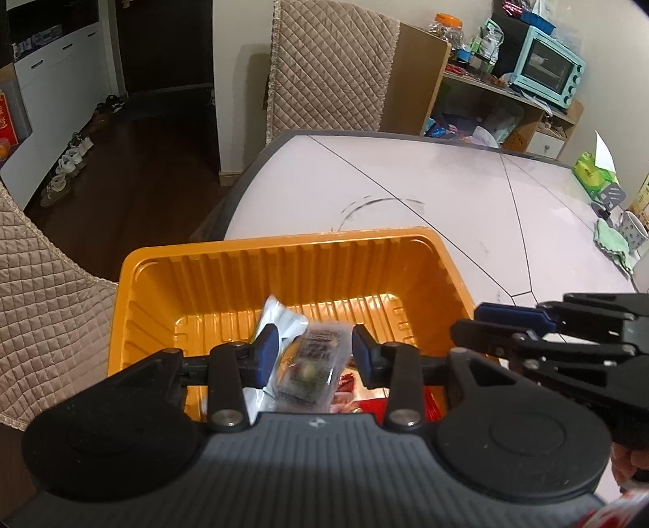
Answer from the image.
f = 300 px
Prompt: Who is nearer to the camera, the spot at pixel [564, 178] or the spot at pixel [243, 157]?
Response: the spot at pixel [564, 178]

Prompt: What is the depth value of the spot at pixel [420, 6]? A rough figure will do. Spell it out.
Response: thirty-five inches

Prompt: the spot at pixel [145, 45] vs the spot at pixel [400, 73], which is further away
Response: the spot at pixel [145, 45]

